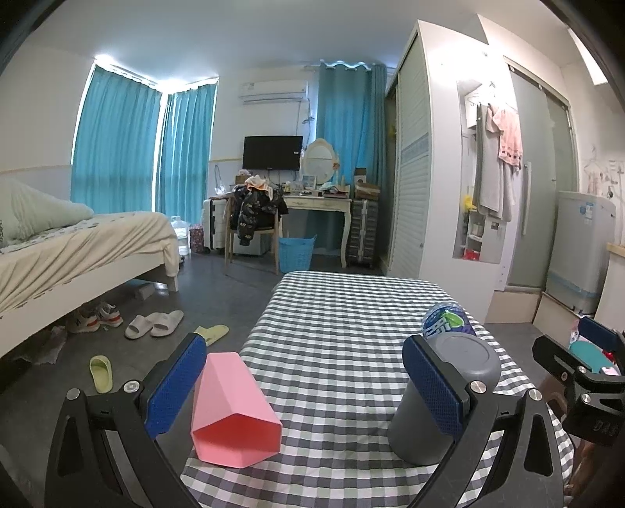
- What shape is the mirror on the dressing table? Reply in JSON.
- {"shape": "oval"}
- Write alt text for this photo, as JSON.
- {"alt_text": "A bedroom with teal curtains, a bed on the left, and gripper jaws in front of a checked cloth holding a pink container and a grey one."}
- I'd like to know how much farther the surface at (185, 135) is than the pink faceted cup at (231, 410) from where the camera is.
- Roughly 2.71 m
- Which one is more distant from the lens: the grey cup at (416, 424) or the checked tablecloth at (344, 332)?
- The checked tablecloth
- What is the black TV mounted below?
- The black TV is below the white air conditioner.
